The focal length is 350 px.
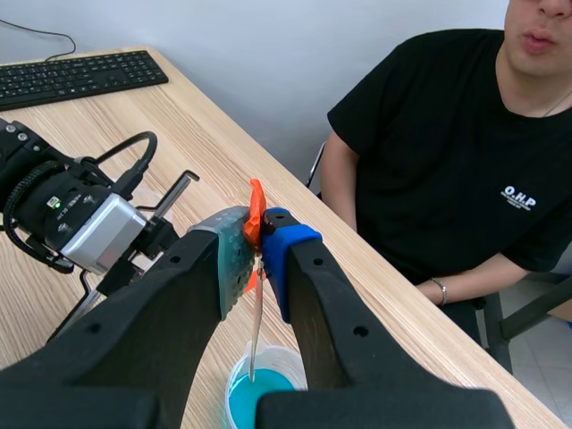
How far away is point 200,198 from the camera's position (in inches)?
22.72

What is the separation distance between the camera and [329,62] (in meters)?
0.87

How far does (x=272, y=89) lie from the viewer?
92.9 centimetres

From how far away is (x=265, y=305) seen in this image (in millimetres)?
480

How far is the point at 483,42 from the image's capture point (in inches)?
23.54

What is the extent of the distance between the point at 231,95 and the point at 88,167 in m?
0.70

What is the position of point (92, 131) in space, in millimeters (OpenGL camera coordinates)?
(-356, 144, -620)

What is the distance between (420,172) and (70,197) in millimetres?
593

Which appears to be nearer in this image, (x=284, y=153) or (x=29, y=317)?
(x=29, y=317)

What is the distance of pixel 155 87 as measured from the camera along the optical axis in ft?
2.45

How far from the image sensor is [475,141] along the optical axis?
621 millimetres

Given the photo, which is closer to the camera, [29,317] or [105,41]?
[29,317]

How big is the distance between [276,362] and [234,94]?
0.75 meters

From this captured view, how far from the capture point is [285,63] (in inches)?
34.53

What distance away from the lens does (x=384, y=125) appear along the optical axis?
2.311ft

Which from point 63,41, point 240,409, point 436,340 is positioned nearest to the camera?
point 240,409

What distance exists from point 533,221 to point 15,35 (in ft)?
3.95

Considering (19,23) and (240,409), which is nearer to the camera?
(240,409)

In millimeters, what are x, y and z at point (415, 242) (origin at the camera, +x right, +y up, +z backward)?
(254, -62, -719)

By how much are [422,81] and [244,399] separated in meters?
0.59

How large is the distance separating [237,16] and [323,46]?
0.21 meters

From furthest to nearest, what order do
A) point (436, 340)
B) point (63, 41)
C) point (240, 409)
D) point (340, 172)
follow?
point (63, 41) > point (340, 172) > point (436, 340) > point (240, 409)

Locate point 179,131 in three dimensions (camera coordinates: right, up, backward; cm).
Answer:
(-21.6, 15.5, -67.3)
